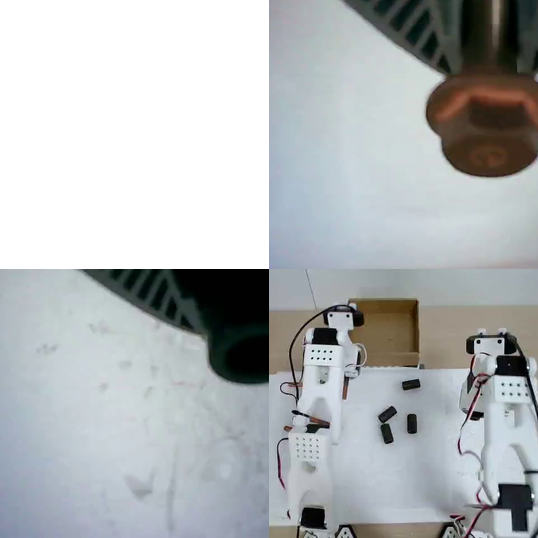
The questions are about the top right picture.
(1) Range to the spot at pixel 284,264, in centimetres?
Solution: 21.6 centimetres.
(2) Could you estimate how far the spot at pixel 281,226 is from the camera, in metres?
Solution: 0.206 metres.
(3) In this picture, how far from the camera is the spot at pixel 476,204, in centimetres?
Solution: 18.9 centimetres.
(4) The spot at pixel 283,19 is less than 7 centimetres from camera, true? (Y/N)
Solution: N.
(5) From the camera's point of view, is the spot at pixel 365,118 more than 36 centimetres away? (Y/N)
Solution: N.
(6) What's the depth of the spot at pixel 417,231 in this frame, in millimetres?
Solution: 199 millimetres.
